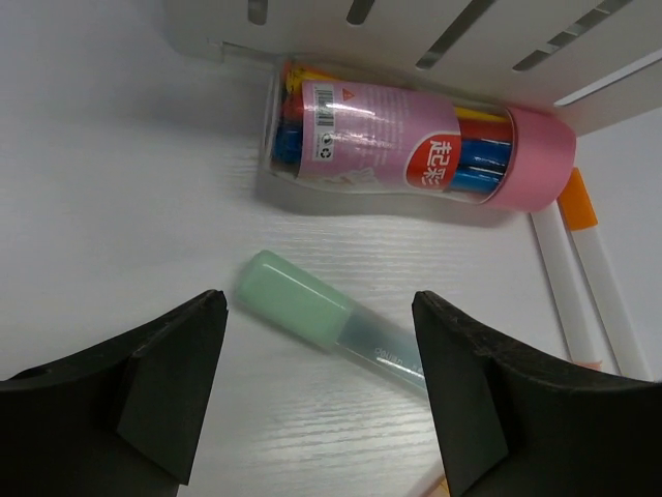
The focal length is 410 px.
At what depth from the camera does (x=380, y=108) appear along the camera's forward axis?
0.14 m

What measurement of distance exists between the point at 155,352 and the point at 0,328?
10.2 centimetres

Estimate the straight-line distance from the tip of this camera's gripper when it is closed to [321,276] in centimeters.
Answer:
2.9

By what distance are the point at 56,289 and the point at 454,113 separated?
0.17 meters

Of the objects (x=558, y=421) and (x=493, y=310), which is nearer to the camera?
(x=558, y=421)

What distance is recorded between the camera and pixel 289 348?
17.5cm

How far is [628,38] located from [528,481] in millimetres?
128

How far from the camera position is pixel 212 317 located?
13.6 centimetres

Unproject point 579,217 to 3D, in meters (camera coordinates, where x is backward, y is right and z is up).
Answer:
(-0.201, 0.123, 0.018)

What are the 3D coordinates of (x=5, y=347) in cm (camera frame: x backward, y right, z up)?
(-15.1, -12.4, -3.5)

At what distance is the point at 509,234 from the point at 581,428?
6.34 inches

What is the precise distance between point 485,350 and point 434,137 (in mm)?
86

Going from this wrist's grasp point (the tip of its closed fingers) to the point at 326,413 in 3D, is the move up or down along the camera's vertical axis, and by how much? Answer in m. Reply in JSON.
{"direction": "down", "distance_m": 0.054}

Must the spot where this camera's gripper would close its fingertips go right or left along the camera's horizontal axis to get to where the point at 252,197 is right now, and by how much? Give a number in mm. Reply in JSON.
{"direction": "left", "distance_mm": 29}

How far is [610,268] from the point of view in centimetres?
20.9

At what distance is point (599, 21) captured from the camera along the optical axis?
115 mm

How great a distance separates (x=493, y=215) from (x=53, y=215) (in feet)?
0.63

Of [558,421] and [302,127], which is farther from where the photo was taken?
[302,127]

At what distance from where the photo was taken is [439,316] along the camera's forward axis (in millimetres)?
117

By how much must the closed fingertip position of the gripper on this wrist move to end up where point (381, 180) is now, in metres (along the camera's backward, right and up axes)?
(-0.003, 0.024, 0.044)

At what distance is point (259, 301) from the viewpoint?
6.25 inches

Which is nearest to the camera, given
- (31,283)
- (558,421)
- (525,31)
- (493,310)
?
(558,421)

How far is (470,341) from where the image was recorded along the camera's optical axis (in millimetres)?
94

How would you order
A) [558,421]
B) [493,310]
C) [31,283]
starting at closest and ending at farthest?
[558,421]
[31,283]
[493,310]

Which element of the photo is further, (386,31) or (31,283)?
(31,283)

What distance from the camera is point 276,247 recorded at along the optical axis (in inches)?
6.86

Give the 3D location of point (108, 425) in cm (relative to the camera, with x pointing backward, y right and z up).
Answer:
(-7.4, -4.2, -3.2)
